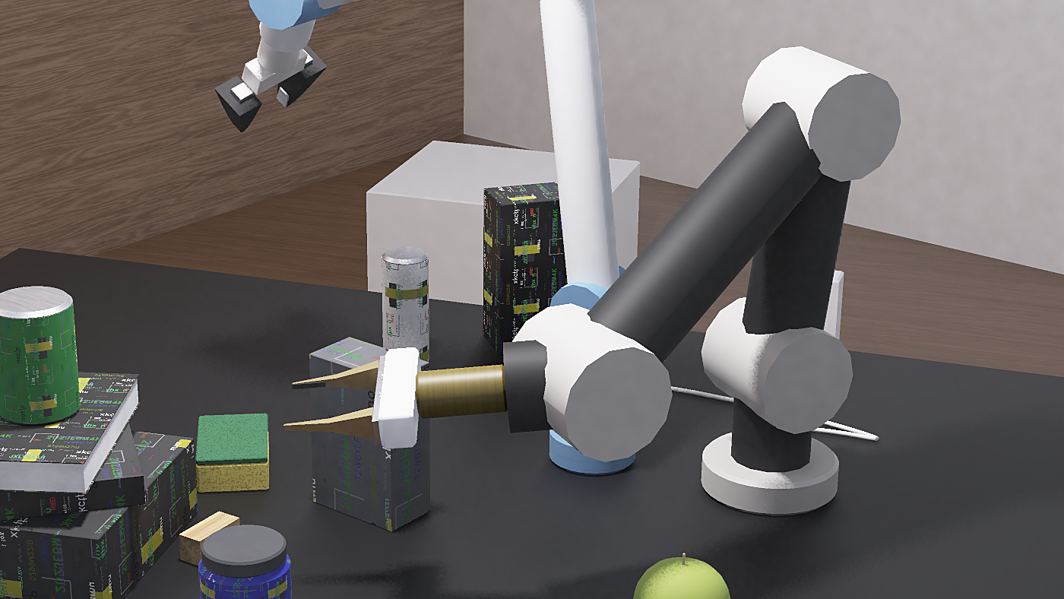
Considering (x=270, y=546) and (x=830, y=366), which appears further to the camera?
(x=830, y=366)

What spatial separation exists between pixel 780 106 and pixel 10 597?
2.714ft

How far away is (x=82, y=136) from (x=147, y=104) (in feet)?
0.69

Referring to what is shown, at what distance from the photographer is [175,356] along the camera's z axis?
2.34 m

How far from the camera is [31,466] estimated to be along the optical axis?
1748mm

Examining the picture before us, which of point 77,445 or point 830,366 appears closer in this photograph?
point 77,445

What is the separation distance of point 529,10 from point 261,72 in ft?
11.84

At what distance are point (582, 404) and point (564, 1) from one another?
439 mm

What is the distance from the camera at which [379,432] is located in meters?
1.70

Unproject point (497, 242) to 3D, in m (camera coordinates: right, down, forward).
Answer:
(-0.040, -0.065, 2.313)

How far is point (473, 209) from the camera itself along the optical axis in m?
4.37

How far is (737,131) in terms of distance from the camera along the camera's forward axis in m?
5.31

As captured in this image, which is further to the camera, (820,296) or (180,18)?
(180,18)

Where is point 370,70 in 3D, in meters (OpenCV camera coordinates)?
(-0.442, -0.628, 5.521)

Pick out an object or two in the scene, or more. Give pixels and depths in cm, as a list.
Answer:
- can [37, 356]: 178.5 cm

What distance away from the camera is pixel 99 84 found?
4769 millimetres

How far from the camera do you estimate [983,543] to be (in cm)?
192.5

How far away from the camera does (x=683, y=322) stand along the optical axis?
5.787 ft
